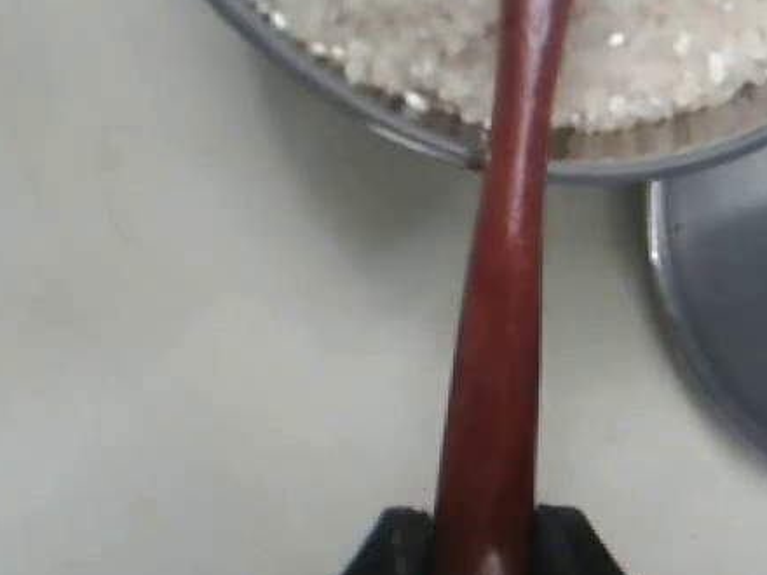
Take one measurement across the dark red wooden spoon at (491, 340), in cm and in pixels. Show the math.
Physical size: about 1.0 cm
Edges: (459, 338), (539, 345)
Apparent size = sqrt((539 - 459)^2 + (345 - 338)^2) = 80 px
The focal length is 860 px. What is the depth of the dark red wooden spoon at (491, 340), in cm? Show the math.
Distance from the camera = focal length * physical size / apparent size = 860 * 1.0 / 80 = 10.8 cm
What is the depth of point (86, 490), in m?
0.178
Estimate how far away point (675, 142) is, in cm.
12.8
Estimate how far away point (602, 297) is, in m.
0.201
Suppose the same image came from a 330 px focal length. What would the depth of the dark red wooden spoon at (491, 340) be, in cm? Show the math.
Distance from the camera = focal length * physical size / apparent size = 330 * 1.0 / 80 = 4.1 cm
